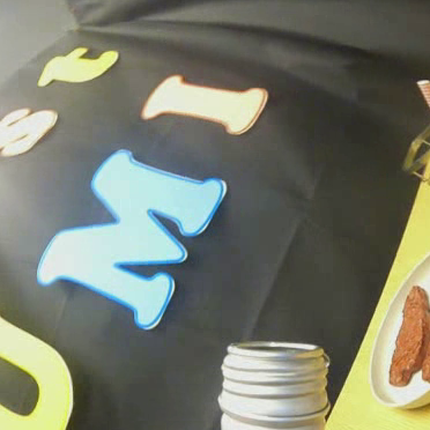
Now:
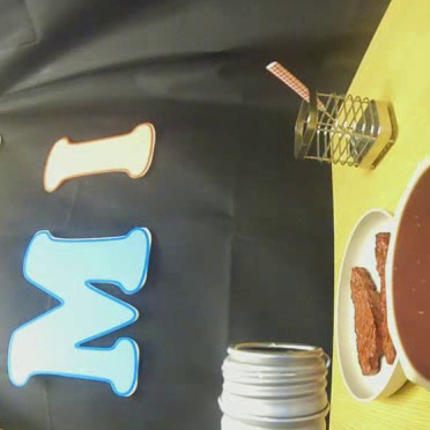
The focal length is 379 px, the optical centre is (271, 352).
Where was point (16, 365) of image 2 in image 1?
[48, 265]
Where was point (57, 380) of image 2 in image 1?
[82, 292]
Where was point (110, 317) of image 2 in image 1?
[158, 250]
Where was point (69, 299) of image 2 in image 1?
[126, 221]
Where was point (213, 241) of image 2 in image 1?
[286, 215]
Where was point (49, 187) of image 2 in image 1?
[145, 115]
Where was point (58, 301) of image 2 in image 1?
[114, 218]
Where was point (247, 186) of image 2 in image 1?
[338, 177]
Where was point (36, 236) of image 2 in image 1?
[116, 153]
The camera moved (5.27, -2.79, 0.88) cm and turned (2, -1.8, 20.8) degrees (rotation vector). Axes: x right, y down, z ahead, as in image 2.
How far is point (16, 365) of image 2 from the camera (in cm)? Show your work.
In image 1: (48, 265)
Lens distortion: too large to triangulate
Estimated depth ≈ 61.7 cm
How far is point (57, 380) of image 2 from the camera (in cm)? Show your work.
In image 1: (82, 292)
Lens distortion: too large to triangulate
Estimated depth ≈ 61.9 cm
